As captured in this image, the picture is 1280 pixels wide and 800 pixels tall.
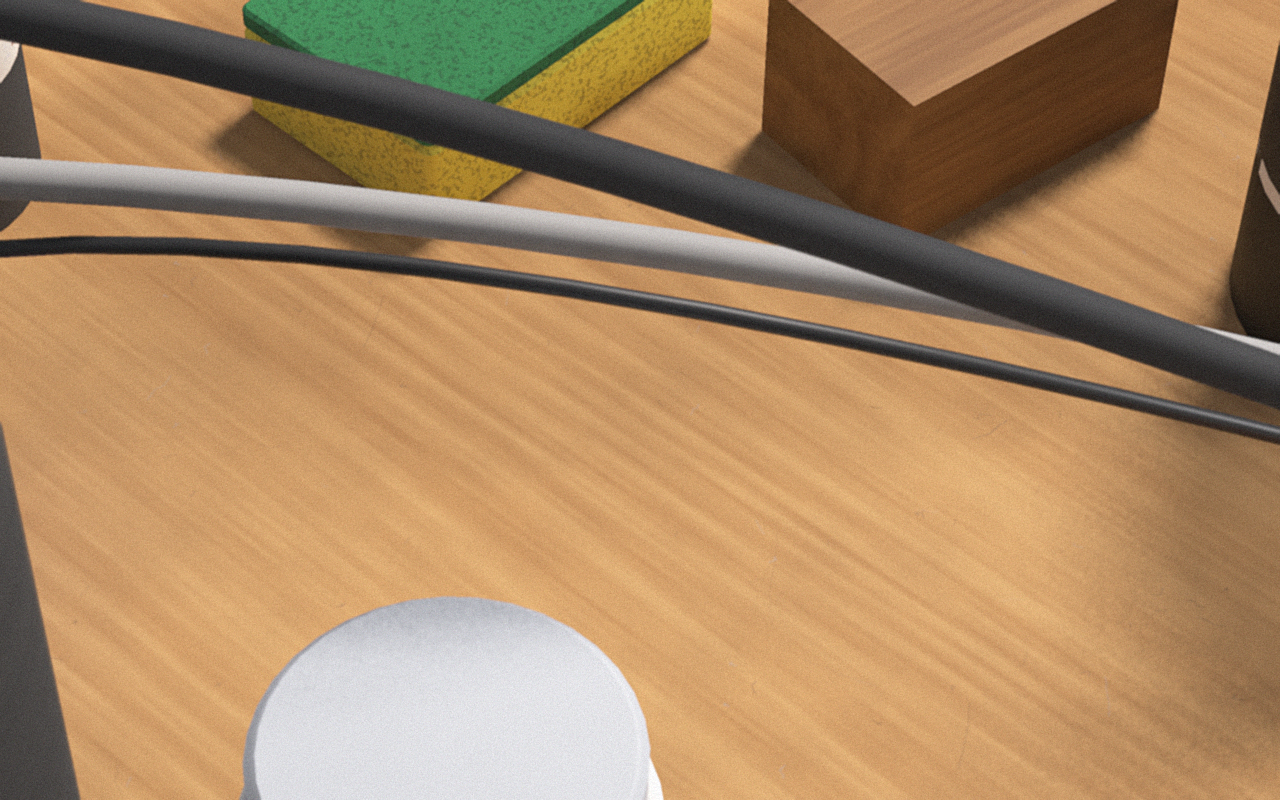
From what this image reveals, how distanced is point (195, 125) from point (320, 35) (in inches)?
1.85

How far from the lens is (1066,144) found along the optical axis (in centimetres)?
73.4

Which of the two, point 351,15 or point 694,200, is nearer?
point 694,200

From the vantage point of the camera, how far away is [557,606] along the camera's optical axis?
64.4 cm

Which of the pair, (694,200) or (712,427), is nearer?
(694,200)

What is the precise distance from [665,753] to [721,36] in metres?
0.220

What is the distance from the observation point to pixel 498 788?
47.0cm

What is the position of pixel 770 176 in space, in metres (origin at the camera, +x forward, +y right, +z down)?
(0.733, 0.031, -0.053)

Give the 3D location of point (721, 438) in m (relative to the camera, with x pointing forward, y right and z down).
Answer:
(0.677, 0.018, 0.008)

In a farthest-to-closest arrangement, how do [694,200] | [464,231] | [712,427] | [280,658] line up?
[712,427]
[280,658]
[464,231]
[694,200]

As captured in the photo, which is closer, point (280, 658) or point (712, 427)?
point (280, 658)

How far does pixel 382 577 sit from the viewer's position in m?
0.649

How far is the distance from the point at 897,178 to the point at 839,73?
0.027m

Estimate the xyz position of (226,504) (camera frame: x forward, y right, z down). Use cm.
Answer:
(66.2, -8.9, 2.2)

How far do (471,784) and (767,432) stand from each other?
22.1 centimetres

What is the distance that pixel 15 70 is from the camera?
0.700 metres

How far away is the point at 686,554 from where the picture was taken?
0.654 meters

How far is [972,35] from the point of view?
70.0cm

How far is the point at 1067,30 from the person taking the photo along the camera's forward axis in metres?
0.704

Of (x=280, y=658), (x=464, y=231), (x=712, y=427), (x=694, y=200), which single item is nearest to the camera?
(x=694, y=200)

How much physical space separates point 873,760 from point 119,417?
18.6 centimetres

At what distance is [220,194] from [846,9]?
0.230 m

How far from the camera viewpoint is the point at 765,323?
504mm
